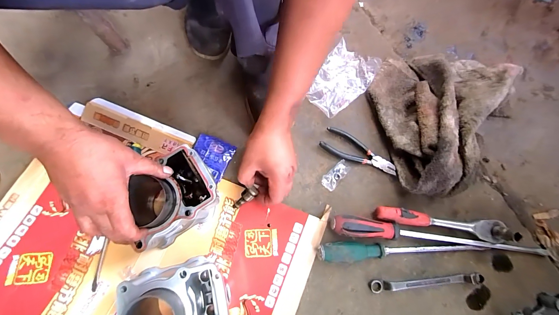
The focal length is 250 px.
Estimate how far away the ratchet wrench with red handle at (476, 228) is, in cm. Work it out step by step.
Opposite edges: (376, 207), (522, 236)
Real span parallel to the image plane ≈ 26.5 cm
Span in the image = √((522 − 376)² + (236 − 207)²) = 149 px
Distance from the camera = focal length × real span / span in the image = 250 × 26.5 / 149 = 44.5 cm
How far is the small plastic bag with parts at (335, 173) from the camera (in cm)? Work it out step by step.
Opposite edges: (345, 161), (324, 187)
Real span parallel to the image plane ≈ 6.2 cm
Span in the image = √((345 − 324)² + (187 − 161)²) = 33 px
Distance from the camera = focal length × real span / span in the image = 250 × 6.2 / 33 = 47.0 cm
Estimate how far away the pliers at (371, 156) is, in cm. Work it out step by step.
Opposite edges: (326, 128), (396, 175)
Real span parallel to the image plane ≈ 15.9 cm
Span in the image = √((396 − 326)² + (175 − 128)²) = 84 px
Distance from the camera = focal length × real span / span in the image = 250 × 15.9 / 84 = 47.3 cm
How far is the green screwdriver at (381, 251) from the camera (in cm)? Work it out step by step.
Opposite edges: (318, 249), (489, 249)
Real span parallel to the image plane ≈ 29.4 cm
Span in the image = 489 − 318 = 171 px
Distance from the camera = focal length × real span / span in the image = 250 × 29.4 / 171 = 43.0 cm
